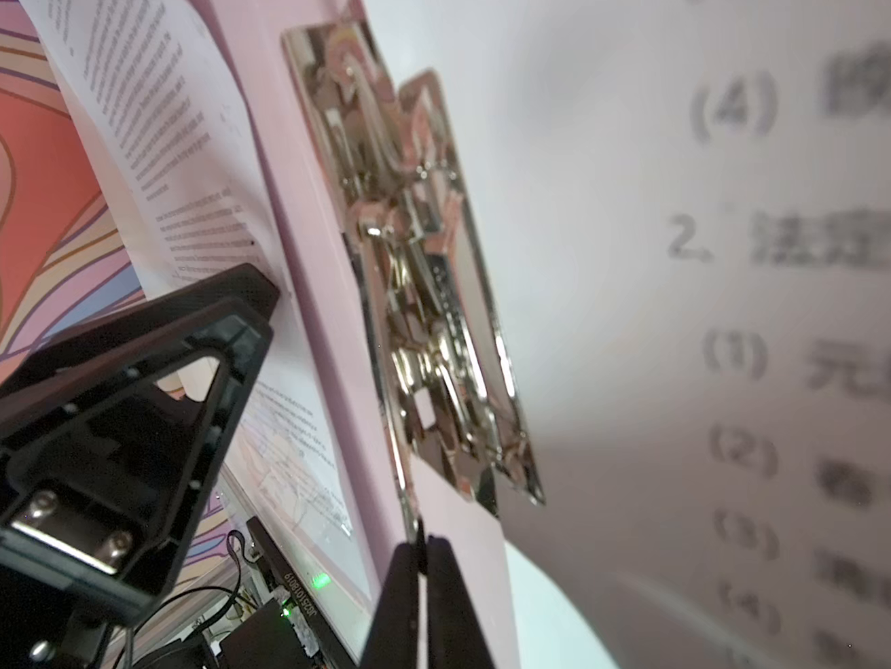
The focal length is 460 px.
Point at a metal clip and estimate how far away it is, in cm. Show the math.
Pixel: (426, 285)
Opposite edges: (348, 18), (477, 502)
Apparent size = √((477 - 348)² + (502 - 18)²) = 501 px
True size ≈ 9.0 cm
Distance = focal length · true size / apparent size = 460 · 9.0 / 501 = 8.3 cm
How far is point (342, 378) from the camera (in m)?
0.138
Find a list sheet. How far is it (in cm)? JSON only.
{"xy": [849, 321], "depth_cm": 4.0}
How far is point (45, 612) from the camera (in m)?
0.125
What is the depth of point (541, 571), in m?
0.094
